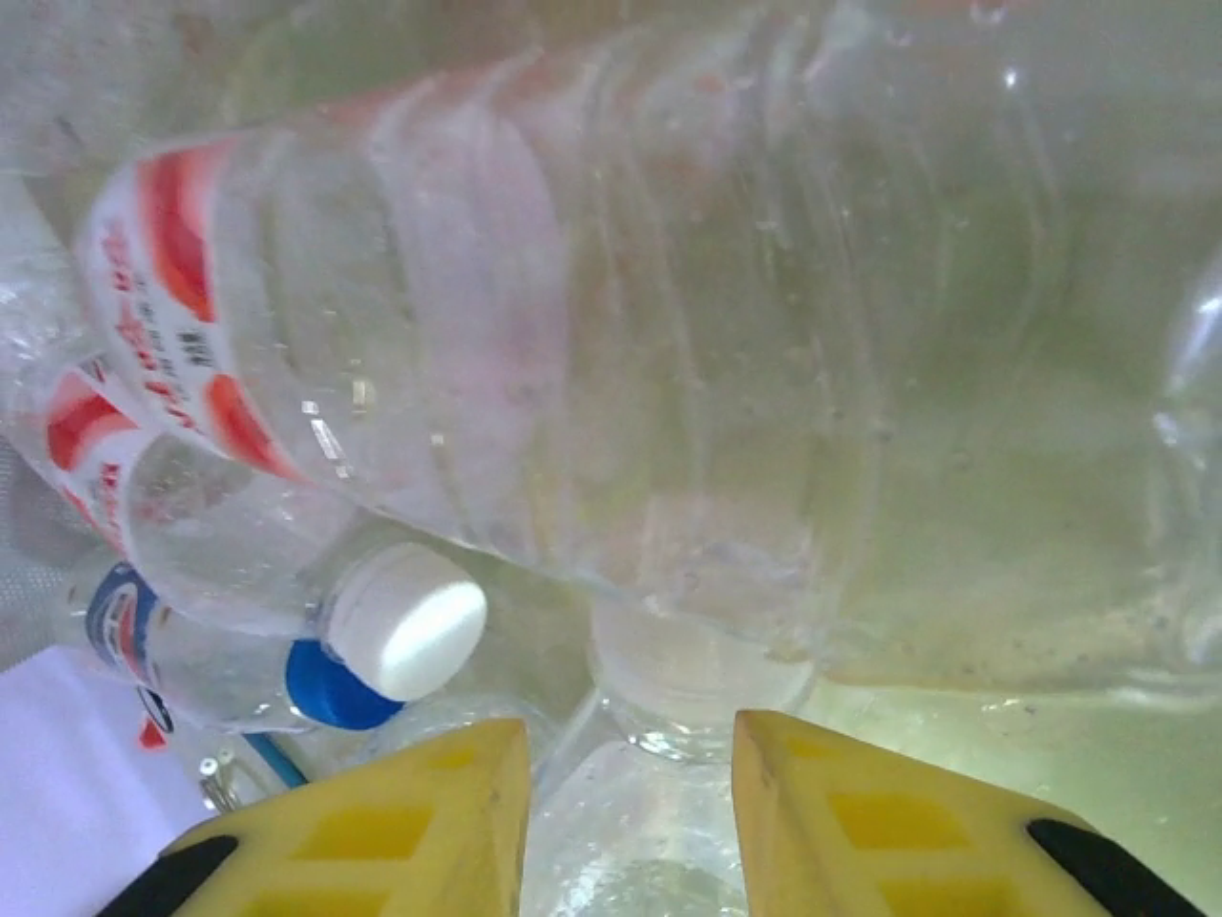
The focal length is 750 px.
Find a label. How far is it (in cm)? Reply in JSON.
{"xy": [146, 258], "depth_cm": 10.9}
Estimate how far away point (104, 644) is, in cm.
27.5
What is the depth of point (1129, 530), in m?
0.097
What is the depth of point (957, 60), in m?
0.089
